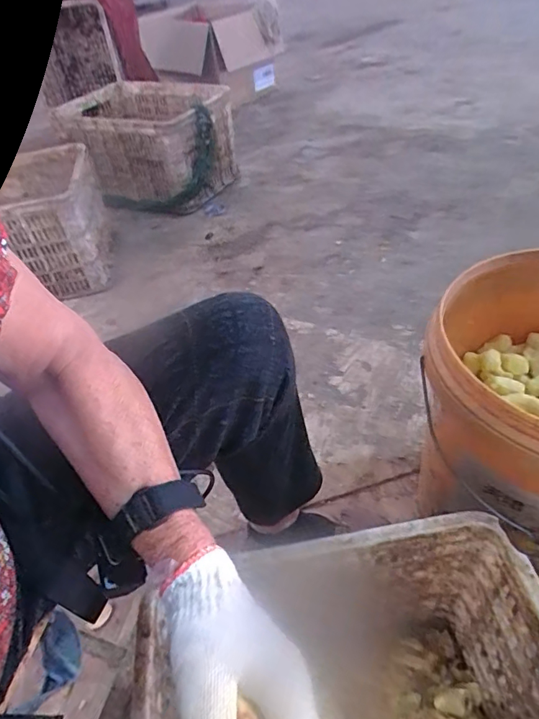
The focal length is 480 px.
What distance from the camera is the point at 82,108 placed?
1632mm

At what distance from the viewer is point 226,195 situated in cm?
160.2

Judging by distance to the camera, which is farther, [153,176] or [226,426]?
[153,176]

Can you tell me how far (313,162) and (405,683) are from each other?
159.7cm

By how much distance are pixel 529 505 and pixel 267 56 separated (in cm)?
204.7

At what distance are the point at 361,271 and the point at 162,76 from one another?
1.002m

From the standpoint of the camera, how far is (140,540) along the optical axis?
33.2 cm

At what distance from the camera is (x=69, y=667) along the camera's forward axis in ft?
1.794

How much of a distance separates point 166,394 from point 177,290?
96.8 cm

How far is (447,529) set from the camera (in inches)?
18.14

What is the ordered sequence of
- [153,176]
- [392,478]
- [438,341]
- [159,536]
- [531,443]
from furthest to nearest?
[153,176] → [392,478] → [438,341] → [531,443] → [159,536]

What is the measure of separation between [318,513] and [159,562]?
1.389ft

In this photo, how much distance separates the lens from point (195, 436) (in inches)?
16.14

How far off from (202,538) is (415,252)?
1.107 metres

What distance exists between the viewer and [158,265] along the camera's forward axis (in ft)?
4.695

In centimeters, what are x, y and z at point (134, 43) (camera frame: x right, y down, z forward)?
(-47.0, -110.0, 166.1)

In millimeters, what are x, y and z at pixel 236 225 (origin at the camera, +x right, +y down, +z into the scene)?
(-101, -418, 1482)

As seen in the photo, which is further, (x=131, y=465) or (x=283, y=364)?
(x=283, y=364)

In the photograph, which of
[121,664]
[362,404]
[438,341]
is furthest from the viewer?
[362,404]

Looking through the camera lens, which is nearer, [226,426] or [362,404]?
[226,426]

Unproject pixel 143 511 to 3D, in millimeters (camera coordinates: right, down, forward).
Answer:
(-87, 105, 330)

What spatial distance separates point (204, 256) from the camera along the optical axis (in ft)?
4.517

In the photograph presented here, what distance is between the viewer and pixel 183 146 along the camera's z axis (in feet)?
4.516
